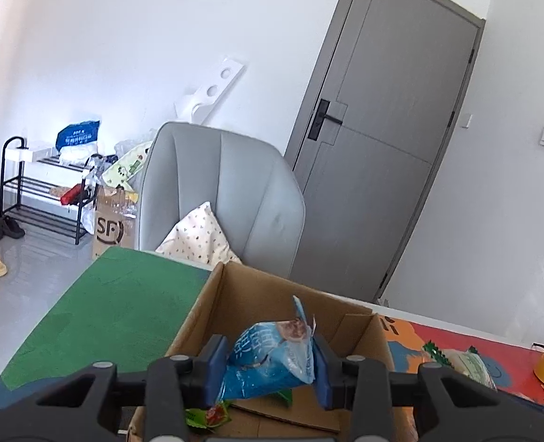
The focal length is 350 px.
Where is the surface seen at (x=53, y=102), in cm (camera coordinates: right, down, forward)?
(-129.8, -75.3, 171.8)

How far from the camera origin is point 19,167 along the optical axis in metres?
1.779

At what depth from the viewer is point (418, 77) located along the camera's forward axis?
69.10 inches

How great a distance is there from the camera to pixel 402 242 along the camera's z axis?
2037 millimetres

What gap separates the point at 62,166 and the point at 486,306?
2198 mm

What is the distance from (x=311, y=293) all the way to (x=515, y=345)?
0.604 meters

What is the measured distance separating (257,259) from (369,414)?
0.902m

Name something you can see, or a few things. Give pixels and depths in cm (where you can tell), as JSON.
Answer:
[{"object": "blue snack packet", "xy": [272, 359], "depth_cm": 12.9}, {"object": "open cardboard box", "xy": [199, 317]}]

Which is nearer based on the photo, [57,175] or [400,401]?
[400,401]

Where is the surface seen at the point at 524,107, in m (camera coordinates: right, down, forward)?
(1.131, -0.551, 1.218)

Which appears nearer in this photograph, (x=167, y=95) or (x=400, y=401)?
(x=400, y=401)

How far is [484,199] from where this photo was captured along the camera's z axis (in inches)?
55.41

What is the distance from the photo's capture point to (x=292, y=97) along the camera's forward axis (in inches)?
70.28

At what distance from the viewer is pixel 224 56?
5.589ft

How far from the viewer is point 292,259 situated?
0.973m

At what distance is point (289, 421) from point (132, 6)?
81.31 inches

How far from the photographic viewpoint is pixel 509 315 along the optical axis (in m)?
1.047

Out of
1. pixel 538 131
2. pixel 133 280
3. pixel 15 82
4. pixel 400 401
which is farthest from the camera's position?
pixel 15 82
